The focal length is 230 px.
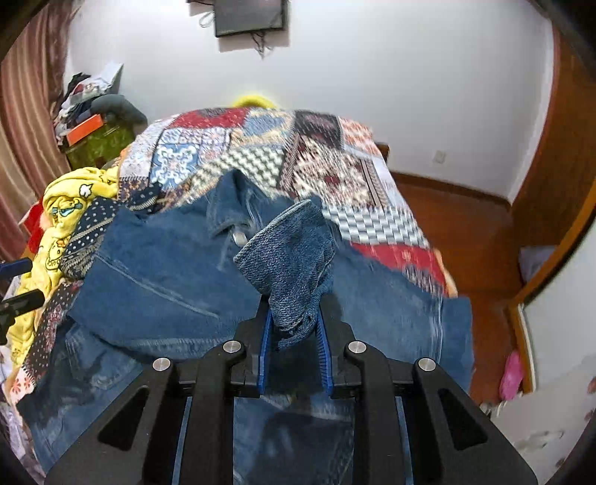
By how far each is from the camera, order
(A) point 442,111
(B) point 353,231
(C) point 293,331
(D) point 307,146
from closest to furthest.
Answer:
(C) point 293,331 → (B) point 353,231 → (D) point 307,146 → (A) point 442,111

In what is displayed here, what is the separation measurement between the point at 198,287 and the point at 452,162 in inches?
69.13

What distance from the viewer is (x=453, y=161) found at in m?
1.26

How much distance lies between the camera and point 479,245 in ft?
3.55

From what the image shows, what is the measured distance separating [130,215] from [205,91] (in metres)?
1.29

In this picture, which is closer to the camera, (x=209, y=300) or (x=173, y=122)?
(x=209, y=300)

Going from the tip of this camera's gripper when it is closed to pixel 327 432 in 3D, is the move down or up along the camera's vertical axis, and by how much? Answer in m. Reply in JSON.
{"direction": "down", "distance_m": 0.124}

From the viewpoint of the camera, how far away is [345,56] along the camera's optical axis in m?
0.91

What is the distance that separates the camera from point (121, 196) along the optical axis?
0.50m

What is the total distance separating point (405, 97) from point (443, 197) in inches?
30.19

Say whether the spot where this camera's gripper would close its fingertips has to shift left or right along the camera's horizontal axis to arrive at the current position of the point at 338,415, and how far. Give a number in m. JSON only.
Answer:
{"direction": "right", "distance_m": 0.041}

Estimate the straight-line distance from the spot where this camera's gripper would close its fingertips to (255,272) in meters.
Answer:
0.05

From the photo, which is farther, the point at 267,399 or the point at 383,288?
the point at 383,288

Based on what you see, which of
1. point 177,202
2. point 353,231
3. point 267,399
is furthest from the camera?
point 177,202

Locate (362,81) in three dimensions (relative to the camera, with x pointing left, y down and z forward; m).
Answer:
(-0.409, -0.949, 1.015)

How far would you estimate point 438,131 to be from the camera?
1.13 metres

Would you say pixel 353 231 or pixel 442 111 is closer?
pixel 353 231

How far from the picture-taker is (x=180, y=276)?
0.868 ft

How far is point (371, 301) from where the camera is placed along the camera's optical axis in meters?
0.25

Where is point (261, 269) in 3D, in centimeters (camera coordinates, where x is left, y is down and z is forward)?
(1.2, 0.9, 9.4)

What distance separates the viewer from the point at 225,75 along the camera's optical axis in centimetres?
105.3

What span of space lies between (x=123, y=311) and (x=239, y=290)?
0.512 ft

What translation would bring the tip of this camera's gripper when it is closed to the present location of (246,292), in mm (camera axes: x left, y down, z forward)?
(53, 14, 127)

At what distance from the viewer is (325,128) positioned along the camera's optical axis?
577mm

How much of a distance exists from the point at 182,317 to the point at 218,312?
43 millimetres

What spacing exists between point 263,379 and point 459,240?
4.803 feet

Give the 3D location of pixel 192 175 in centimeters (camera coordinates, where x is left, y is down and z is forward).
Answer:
(22.6, -16.6, 47.6)
